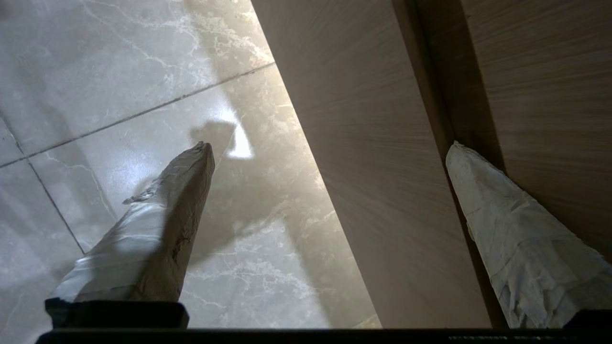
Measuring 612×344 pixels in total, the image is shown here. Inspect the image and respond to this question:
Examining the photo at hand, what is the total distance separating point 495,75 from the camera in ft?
0.302

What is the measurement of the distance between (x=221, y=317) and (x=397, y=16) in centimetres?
64.5

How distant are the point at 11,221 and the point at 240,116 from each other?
425 millimetres

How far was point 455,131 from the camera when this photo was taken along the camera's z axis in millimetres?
122

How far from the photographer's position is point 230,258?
0.603 m

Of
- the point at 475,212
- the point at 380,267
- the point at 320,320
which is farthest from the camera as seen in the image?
the point at 320,320

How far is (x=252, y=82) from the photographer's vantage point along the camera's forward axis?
0.570 m

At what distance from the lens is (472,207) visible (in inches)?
3.84

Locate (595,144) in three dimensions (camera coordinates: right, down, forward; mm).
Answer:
(70, -7, 74)

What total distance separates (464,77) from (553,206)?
49mm

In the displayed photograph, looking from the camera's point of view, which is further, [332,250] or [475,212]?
[332,250]

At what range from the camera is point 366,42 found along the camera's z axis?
0.139 metres

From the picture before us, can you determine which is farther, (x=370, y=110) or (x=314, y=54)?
(x=314, y=54)

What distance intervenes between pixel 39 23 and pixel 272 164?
1.438 ft

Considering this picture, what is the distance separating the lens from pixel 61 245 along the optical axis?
53.5 cm

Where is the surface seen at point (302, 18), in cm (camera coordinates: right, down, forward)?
(-0.4, -10.2, 20.1)

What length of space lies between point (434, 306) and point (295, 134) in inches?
17.76

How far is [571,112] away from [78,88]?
63.8cm

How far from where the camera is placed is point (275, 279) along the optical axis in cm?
63.0

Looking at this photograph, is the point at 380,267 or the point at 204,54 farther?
the point at 204,54

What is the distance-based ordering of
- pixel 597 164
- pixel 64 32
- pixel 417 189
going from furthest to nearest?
1. pixel 64 32
2. pixel 417 189
3. pixel 597 164

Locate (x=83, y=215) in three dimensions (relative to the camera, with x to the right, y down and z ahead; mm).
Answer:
(-395, 74, 536)

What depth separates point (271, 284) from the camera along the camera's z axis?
630 mm
